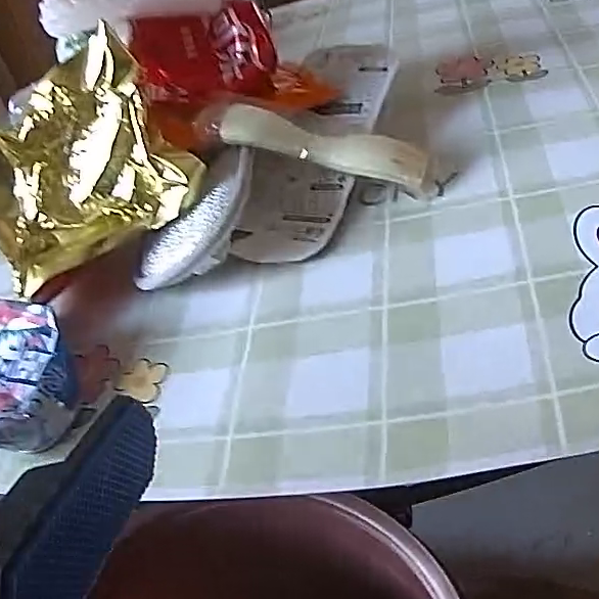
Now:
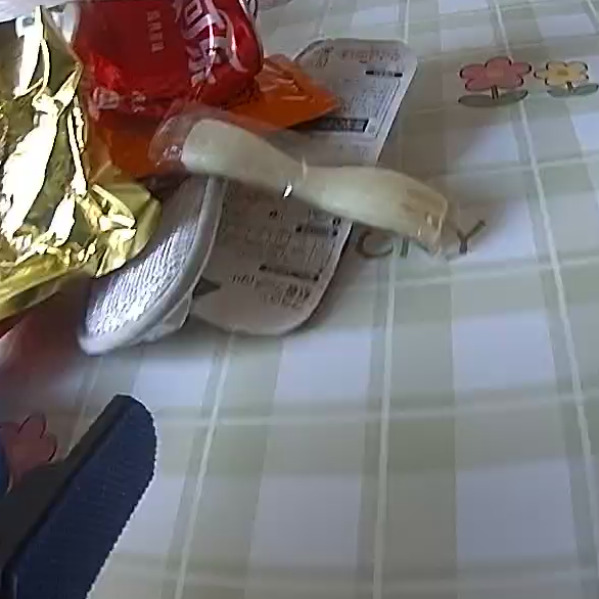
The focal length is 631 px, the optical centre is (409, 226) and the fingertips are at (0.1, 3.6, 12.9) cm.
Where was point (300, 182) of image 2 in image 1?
[313, 148]
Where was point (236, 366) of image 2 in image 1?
[268, 287]
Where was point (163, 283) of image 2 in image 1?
[208, 228]
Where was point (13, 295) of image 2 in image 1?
[82, 248]
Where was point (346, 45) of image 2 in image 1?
[342, 50]
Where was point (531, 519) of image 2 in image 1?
[498, 365]
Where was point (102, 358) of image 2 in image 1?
[157, 293]
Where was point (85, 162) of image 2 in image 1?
[145, 137]
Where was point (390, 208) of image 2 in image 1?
[384, 162]
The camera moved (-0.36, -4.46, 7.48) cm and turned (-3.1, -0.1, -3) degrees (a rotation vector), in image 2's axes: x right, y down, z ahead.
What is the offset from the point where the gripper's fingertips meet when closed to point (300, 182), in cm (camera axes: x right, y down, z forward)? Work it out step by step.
In image 1: (313, 148)
Lens distortion: small
Without the rotation = (313, 148) rotated by (3.1, 0.1, 3) degrees = (318, 108)
Parallax in y = 108 − 182 = -74 px
Pixels from centre = 108 − 226 = -118 px
Depth = (focal length × move down − pixels from centre × move ahead) / parallax = (631 × (-4.46) − (-118) × 7.48) / (-74) = (-2814.26 − (-882.64)) / (-74) = -1931.62 / (-74) = 26.1 cm
Right of the camera = (x − centre x) × depth / focal length = (300 − 409) × 26.1 / 631 = -4.5 cm
Down from the camera = (y − centre y) × depth / focal length = (182 − 226) × 26.1 / 631 = -1.8 cm
From the fingertips = (right, down, depth) − fingertips = (-4.5, -1.8, 26.1) − (0.1, 3.6, 12.9) = (-4.6, -5.4, 13.2) cm
Would the fingertips close on that exact spot? no
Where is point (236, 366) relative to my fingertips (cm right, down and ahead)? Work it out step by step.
In image 1: (268, 287)
Lens distortion: small
Without the rotation = (268, 287) rotated by (3.1, 0.1, 3) degrees = (268, 245)
Parallax in y = 245 − 366 = -121 px
Pixels from centre = 245 − 226 = 19 px
Depth = (focal length × move down − pixels from centre × move ahead) / parallax = (631 × (-4.46) − 19 × 7.48) / (-121) = (-2814.26 − 142.12) / (-121) = -2956.38 / (-121) = 24.4 cm
Right of the camera ≈ -7.0 cm
Down from the camera ≈ 5.7 cm
From the fingertips = (right, down, depth) − fingertips = (-7.0, 5.7, 24.4) − (0.1, 3.6, 12.9) = (-7.1, 2.1, 11.5) cm
Would the fingertips close on that exact spot? no
